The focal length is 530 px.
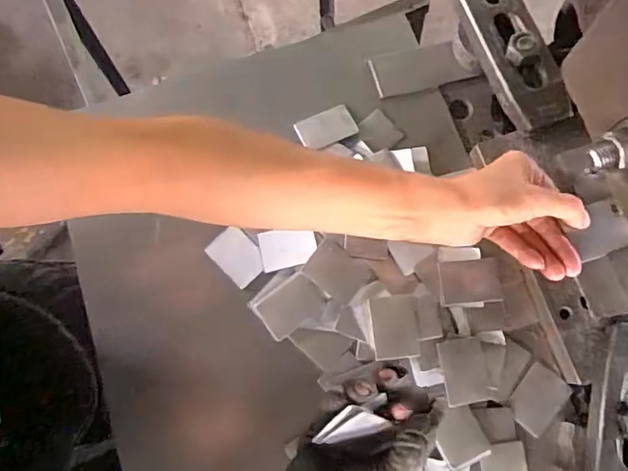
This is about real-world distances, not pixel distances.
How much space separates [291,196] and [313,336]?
14.9 cm

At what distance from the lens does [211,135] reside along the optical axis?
0.314 m

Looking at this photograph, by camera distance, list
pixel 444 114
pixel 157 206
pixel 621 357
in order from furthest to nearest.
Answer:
1. pixel 444 114
2. pixel 621 357
3. pixel 157 206

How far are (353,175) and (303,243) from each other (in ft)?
0.391

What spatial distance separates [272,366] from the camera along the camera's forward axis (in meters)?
0.551

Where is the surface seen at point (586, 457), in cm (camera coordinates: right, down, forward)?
(19.6, 15.9, 37.9)

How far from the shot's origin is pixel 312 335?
430 millimetres

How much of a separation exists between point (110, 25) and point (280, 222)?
1373 millimetres

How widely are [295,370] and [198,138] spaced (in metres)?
0.313

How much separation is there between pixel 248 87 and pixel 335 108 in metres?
0.080

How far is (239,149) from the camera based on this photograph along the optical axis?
0.318 m

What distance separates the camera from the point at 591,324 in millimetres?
406

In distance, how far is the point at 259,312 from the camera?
43.0 centimetres

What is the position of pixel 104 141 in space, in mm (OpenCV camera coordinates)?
(-114, -51, 287)

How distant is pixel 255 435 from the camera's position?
509 mm

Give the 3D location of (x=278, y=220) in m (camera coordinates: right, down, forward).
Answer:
(-0.023, -0.010, 0.335)

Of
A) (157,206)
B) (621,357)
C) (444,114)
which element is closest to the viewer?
(157,206)

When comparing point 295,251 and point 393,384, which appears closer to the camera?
point 393,384

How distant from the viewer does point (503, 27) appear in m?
0.447

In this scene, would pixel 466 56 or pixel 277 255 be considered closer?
pixel 277 255

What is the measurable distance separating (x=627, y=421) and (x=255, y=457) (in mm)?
311

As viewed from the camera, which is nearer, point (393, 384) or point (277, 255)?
point (393, 384)

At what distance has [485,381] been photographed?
0.414 meters
